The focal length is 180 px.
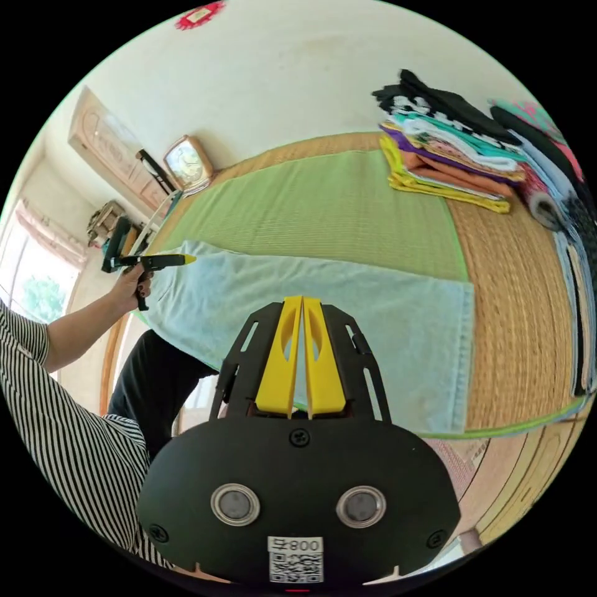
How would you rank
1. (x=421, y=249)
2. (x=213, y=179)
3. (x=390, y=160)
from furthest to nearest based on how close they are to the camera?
1. (x=213, y=179)
2. (x=390, y=160)
3. (x=421, y=249)

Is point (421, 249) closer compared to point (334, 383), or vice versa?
point (334, 383)

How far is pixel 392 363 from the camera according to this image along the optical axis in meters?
0.198

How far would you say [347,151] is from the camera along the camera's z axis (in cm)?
51.3

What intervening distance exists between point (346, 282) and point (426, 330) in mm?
137

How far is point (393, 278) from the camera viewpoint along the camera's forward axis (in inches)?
9.40

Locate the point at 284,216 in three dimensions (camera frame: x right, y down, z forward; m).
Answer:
(-0.030, -0.234, 0.433)

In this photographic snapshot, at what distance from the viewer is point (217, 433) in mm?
44

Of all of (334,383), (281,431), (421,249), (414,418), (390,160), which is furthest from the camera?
(390,160)

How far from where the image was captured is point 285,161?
2.055 ft

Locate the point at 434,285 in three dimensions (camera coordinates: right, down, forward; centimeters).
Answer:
(21.0, -2.8, 21.7)

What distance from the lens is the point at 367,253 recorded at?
0.303 metres

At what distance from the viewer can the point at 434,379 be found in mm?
169

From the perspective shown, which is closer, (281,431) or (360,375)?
(281,431)

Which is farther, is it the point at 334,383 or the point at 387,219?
the point at 387,219

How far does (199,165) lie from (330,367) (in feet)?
4.245

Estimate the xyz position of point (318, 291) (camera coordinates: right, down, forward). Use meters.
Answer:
(0.035, -0.019, 0.268)

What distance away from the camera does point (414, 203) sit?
317mm

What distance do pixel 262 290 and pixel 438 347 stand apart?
0.283 m

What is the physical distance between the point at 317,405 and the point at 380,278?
233mm

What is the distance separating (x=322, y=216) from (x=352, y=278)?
208mm

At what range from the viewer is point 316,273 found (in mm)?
282

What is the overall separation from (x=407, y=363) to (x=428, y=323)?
0.065 metres
